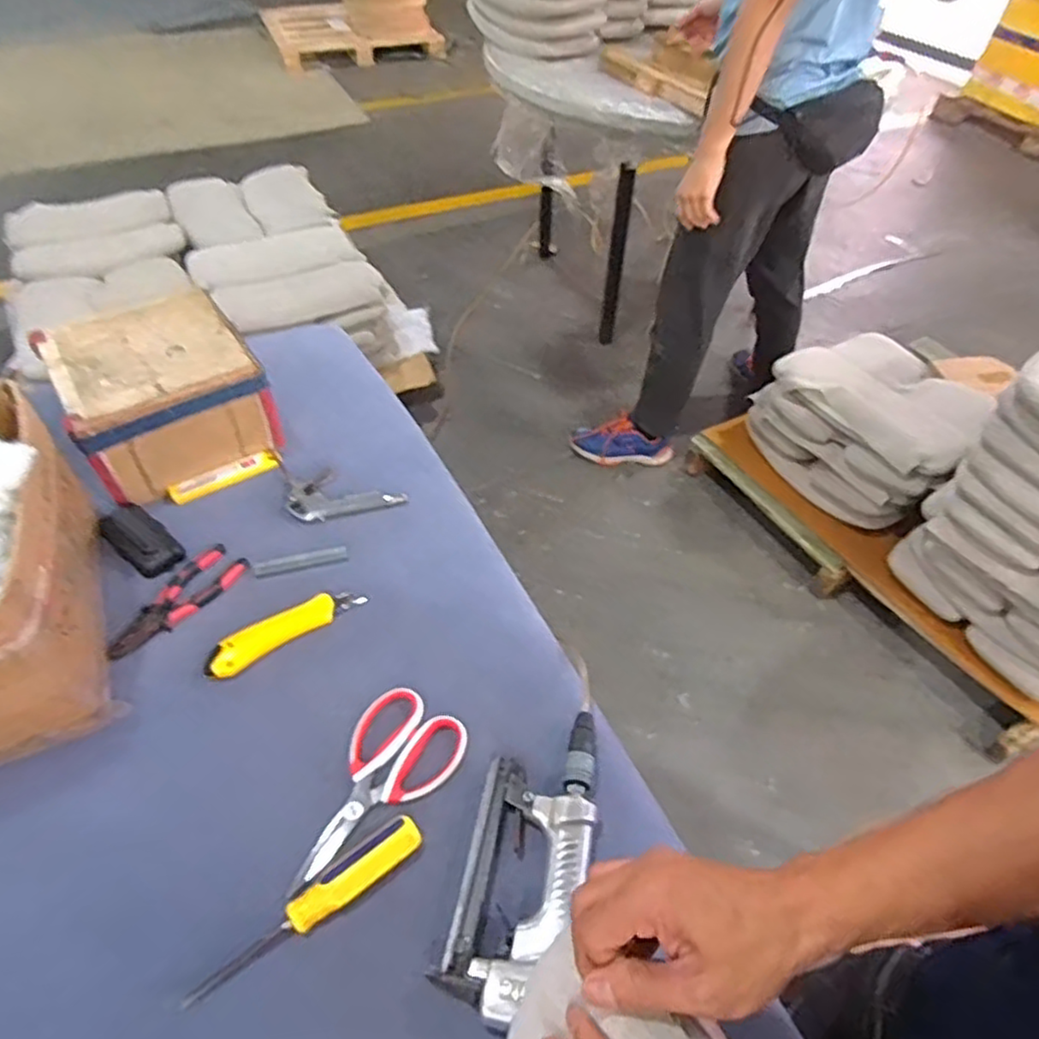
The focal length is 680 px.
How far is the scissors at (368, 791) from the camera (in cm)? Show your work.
Opposite edges: (288, 897), (463, 723)
Actual span parallel to the image plane ~ 22.4 cm
Span in pixels = sqrt((463 - 288)**2 + (897 - 723)**2) = 247 px
Depth = focal length * actual span / span in pixels = 680 * 22.4 / 247 = 61.7 cm
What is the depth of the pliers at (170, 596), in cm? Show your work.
Opposite edges: (110, 660), (242, 558)
Actual span parallel to the image plane ~ 17.8 cm
Span in pixels = sqrt((242 - 110)**2 + (660 - 558)**2) = 167 px
Depth = focal length * actual span / span in pixels = 680 * 17.8 / 167 = 72.5 cm
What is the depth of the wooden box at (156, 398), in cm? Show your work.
Opposite edges: (115, 310), (188, 502)
Actual span parallel to the image plane ~ 25.8 cm
Span in pixels = sqrt((188 - 115)**2 + (502 - 310)**2) = 205 px
Depth = focal length * actual span / span in pixels = 680 * 25.8 / 205 = 85.6 cm
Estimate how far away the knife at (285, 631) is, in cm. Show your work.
Opposite edges: (206, 676), (351, 594)
Actual span parallel to the image plane ~ 17.6 cm
Span in pixels = sqrt((351 - 206)**2 + (676 - 594)**2) = 167 px
Depth = focal length * actual span / span in pixels = 680 * 17.6 / 167 = 71.7 cm
